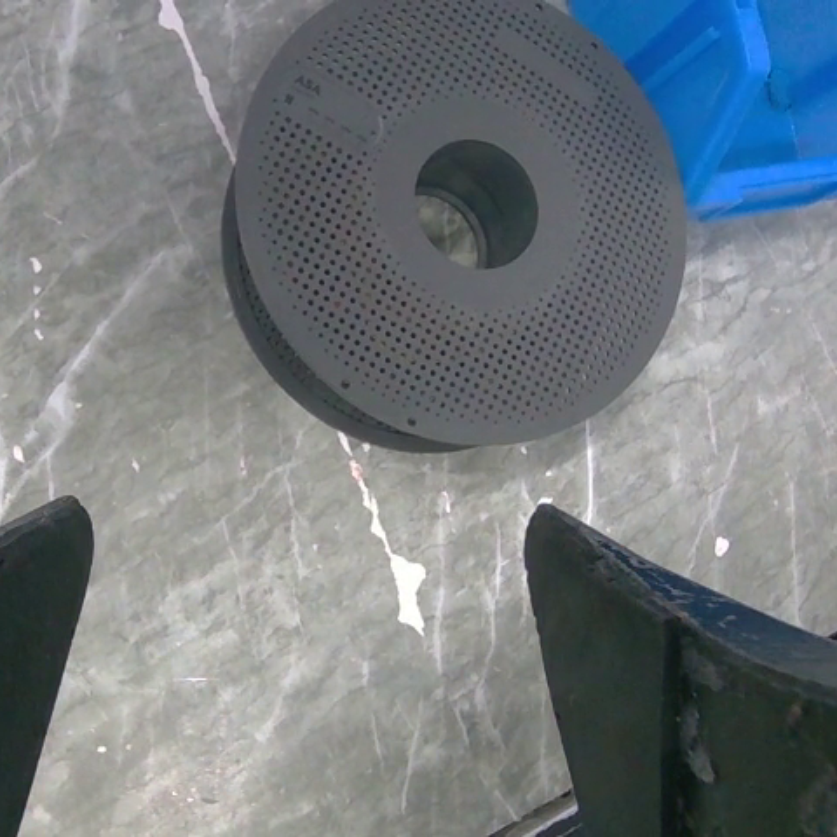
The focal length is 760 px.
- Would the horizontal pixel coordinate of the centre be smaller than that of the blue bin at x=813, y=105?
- Yes.
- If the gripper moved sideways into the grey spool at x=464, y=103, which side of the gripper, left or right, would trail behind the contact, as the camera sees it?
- Left.
